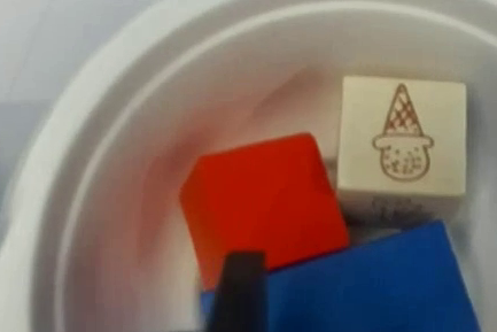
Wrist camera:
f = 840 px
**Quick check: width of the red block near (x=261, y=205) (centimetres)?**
Roughly 3.6 cm

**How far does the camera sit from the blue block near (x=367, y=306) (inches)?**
Roughly 7.6 in

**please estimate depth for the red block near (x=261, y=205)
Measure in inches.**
Roughly 7.9 in

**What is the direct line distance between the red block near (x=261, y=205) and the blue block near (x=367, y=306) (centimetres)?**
Roughly 3.5 cm

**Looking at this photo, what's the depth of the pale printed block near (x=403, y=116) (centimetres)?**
Roughly 20.7 cm

